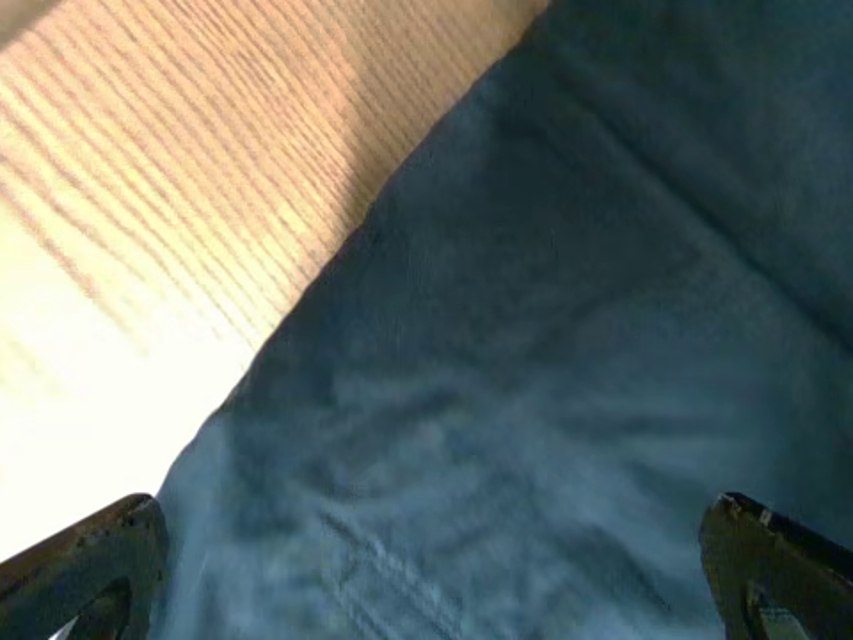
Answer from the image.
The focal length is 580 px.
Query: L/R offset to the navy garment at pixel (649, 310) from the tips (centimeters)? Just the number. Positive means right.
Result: +6.3
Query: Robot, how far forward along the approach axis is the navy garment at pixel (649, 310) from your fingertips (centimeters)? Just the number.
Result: 8.4
